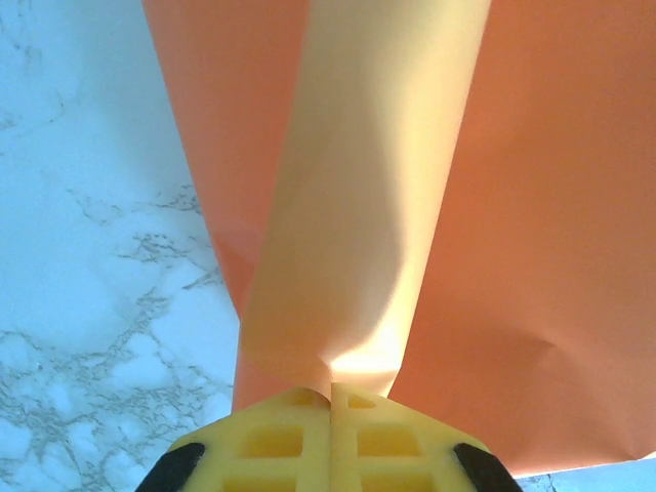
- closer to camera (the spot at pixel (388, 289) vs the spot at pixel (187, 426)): the spot at pixel (388, 289)
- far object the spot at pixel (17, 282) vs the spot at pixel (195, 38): the spot at pixel (17, 282)
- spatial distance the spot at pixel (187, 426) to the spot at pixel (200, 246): 85 mm
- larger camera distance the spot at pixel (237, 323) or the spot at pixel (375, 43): the spot at pixel (237, 323)
